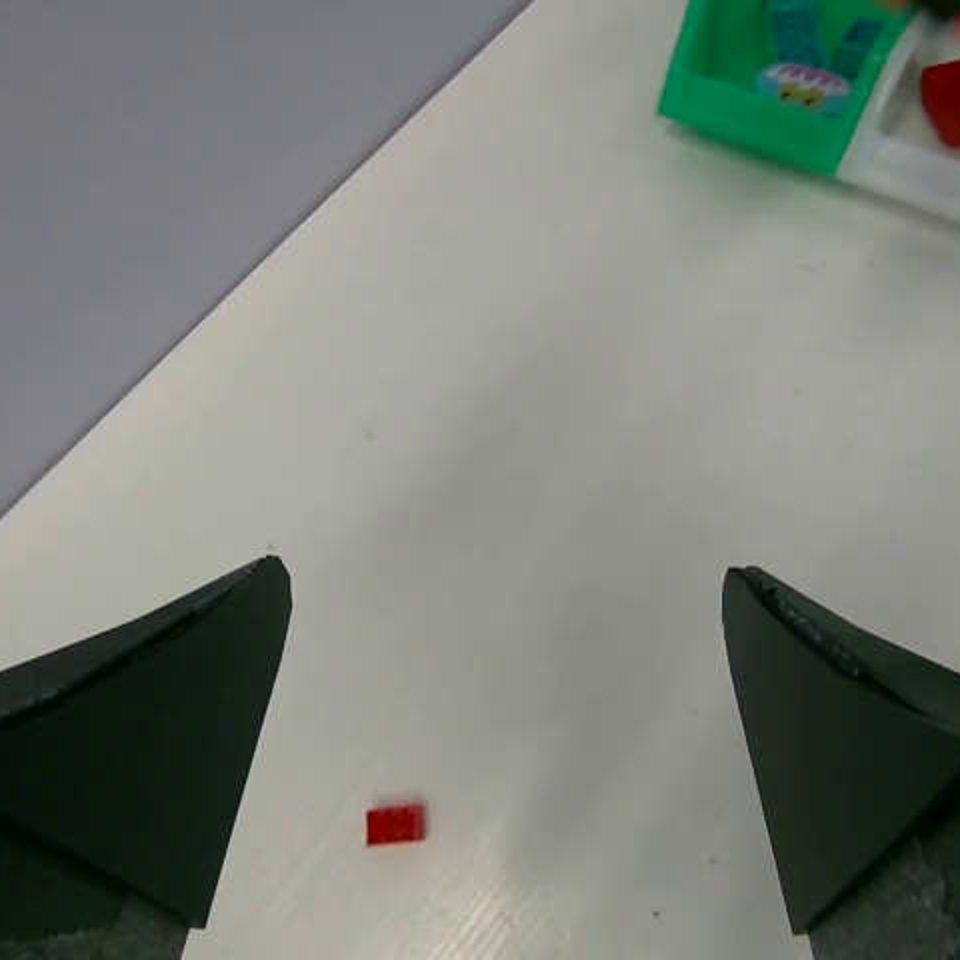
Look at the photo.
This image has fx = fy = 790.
Left or right of the claw is the small red lego located at (389, 825)?
left

Depth estimate for the small red lego located at (389, 825), please.
35.2 cm

